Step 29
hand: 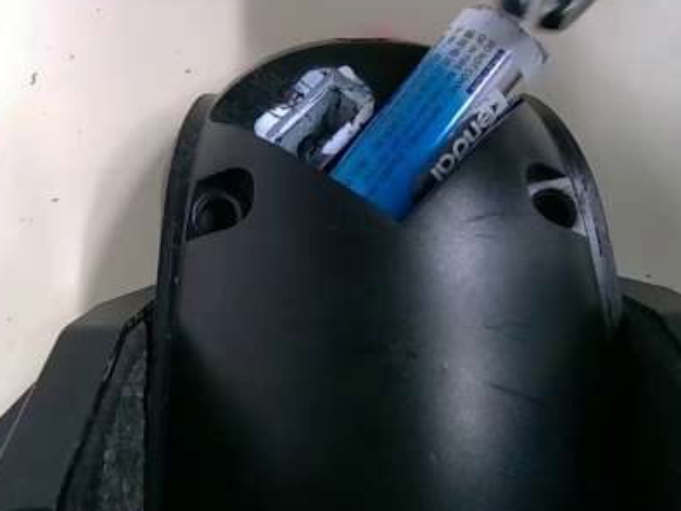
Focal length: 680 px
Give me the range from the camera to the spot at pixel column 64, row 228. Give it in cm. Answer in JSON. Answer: {"answer_cm": 11}
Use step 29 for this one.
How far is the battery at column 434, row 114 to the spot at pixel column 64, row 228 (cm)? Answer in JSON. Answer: {"answer_cm": 7}
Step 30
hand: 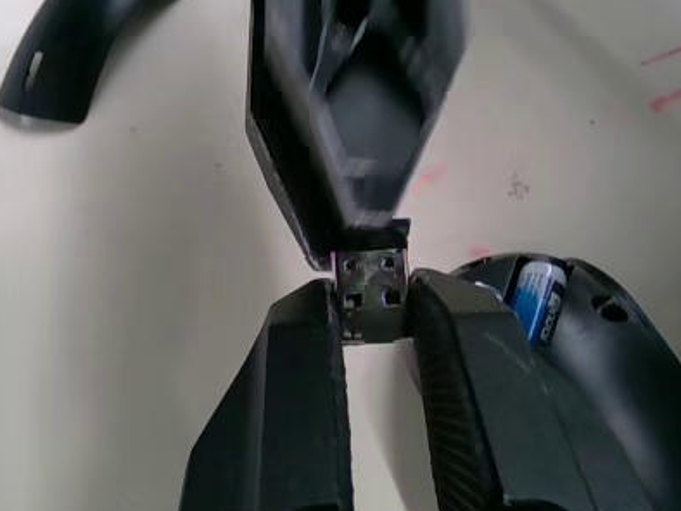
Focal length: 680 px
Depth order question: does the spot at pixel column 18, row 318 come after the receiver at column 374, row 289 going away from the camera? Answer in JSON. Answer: {"answer": true}
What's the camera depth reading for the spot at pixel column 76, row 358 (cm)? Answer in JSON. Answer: {"answer_cm": 23}
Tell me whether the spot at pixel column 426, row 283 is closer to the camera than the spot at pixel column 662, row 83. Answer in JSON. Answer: {"answer": true}
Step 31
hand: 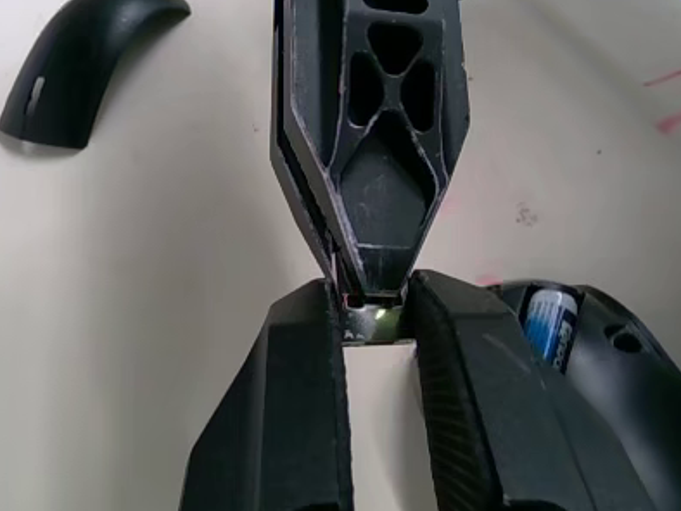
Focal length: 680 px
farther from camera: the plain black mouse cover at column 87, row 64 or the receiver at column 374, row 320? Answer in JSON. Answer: {"answer": "plain black mouse cover"}
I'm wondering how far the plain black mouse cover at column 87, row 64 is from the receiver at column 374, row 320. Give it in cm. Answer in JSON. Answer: {"answer_cm": 27}
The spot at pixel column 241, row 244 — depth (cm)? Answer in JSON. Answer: {"answer_cm": 25}
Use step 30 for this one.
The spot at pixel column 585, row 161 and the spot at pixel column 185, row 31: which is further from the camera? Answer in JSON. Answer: {"answer": "spot at pixel column 185, row 31"}
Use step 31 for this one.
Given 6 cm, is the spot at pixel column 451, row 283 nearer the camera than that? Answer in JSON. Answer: {"answer": false}
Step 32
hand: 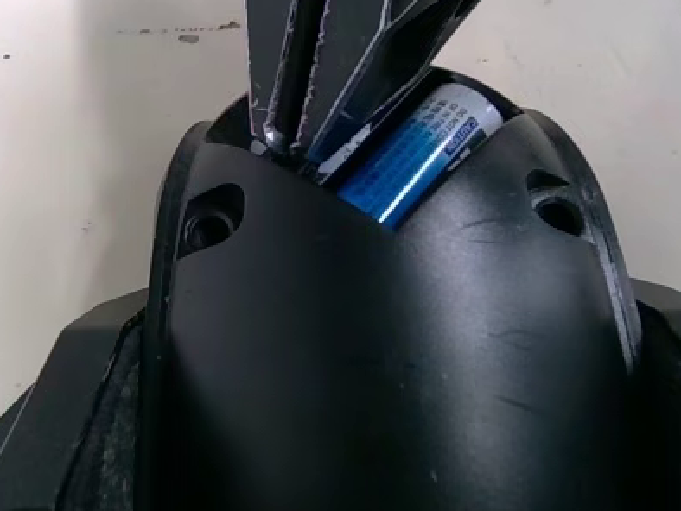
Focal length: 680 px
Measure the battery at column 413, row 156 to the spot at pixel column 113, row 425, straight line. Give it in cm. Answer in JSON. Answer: {"answer_cm": 5}
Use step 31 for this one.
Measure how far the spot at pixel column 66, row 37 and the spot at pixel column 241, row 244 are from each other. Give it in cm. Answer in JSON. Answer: {"answer_cm": 15}
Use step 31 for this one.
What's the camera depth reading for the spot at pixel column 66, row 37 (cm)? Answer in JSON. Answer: {"answer_cm": 31}
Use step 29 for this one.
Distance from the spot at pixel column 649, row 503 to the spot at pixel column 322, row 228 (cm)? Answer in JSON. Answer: {"answer_cm": 5}
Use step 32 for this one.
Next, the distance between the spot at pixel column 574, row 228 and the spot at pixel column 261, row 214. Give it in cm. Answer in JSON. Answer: {"answer_cm": 4}
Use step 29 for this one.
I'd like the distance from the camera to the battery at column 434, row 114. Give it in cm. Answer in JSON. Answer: {"answer_cm": 9}
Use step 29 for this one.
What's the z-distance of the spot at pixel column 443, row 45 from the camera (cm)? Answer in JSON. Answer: {"answer_cm": 9}
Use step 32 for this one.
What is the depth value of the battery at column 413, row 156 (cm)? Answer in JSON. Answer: {"answer_cm": 8}
